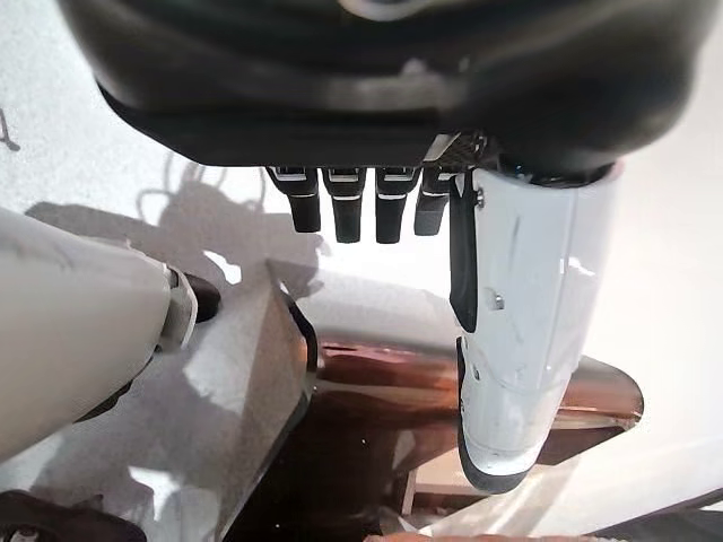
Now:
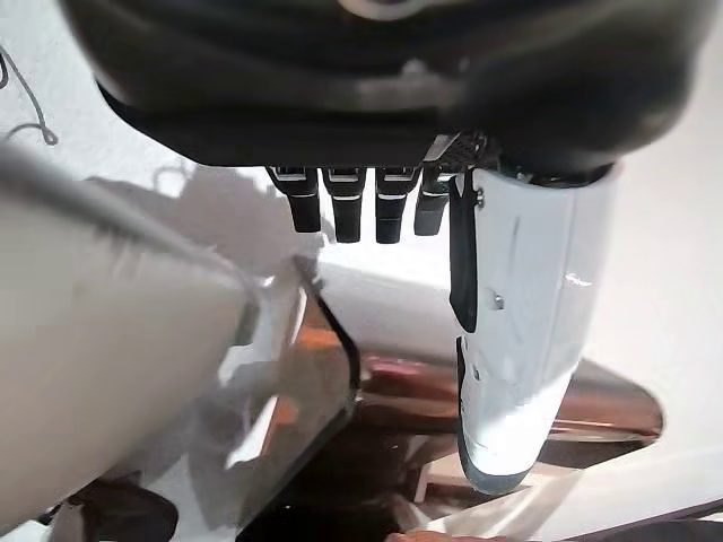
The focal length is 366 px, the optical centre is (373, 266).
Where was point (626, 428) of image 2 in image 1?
[607, 412]
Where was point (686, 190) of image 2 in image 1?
[655, 184]
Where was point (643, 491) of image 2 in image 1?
[633, 486]
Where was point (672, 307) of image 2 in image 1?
[650, 300]
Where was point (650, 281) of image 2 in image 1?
[626, 275]
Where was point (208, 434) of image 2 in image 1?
[180, 450]
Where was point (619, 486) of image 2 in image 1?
[609, 482]
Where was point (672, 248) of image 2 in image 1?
[646, 242]
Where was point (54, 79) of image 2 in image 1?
out of view
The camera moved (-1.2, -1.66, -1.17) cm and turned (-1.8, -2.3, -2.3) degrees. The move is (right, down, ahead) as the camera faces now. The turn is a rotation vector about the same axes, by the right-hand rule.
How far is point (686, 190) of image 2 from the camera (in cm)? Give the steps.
Match in image 1: (655, 184)
Lens distortion: small
With the camera's turn undone = (655, 184) rotated by (1.8, 2.3, 2.3) degrees = (685, 181)
Parallax in y = 181 - 190 = -9 px, too small to triangulate
Depth by eye: about 79.2 cm
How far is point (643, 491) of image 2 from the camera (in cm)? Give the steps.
Match in image 1: (633, 486)
Lens distortion: small
With the camera's turn undone = (633, 486) rotated by (1.8, 2.3, 2.3) degrees = (641, 487)
Parallax in y = 487 - 491 = -4 px, too small to triangulate
Depth by eye: about 78.1 cm
